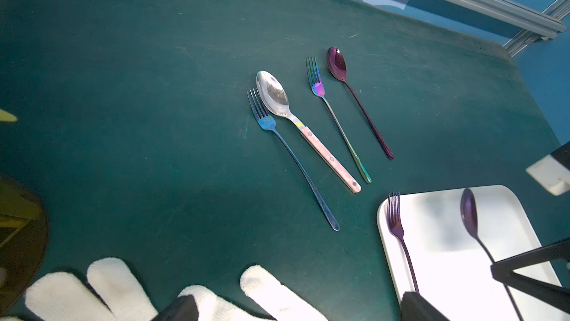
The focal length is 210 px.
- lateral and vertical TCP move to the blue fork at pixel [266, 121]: left: 0.046 m, up: 0.014 m
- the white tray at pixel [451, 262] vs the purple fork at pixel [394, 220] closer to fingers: the purple fork
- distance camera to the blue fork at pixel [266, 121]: 0.294 m
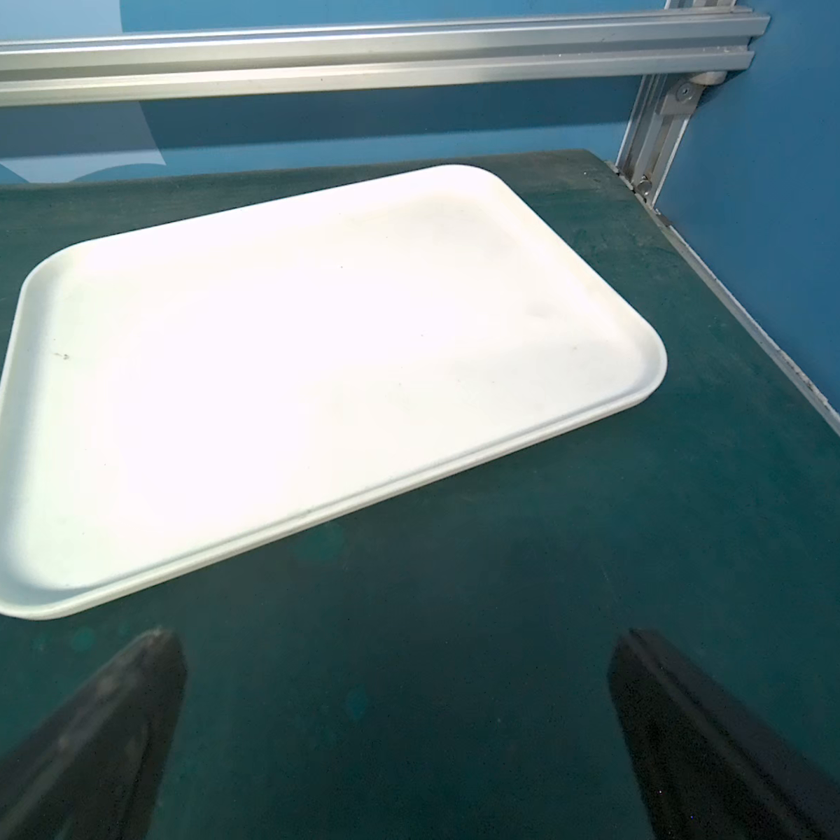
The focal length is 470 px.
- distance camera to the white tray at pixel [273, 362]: 0.258 m
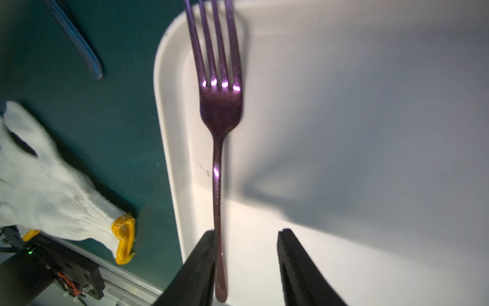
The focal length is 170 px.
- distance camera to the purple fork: 0.087 m
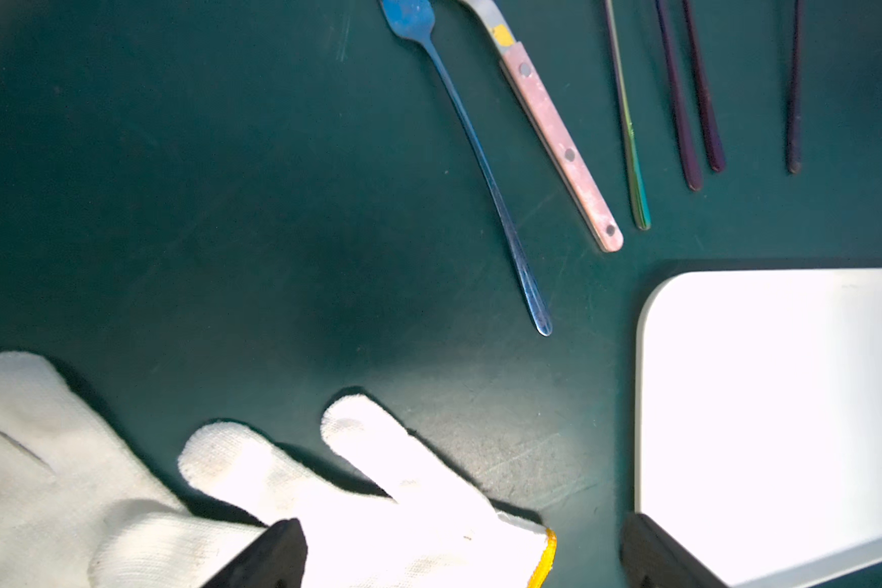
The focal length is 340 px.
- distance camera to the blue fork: 0.166 m
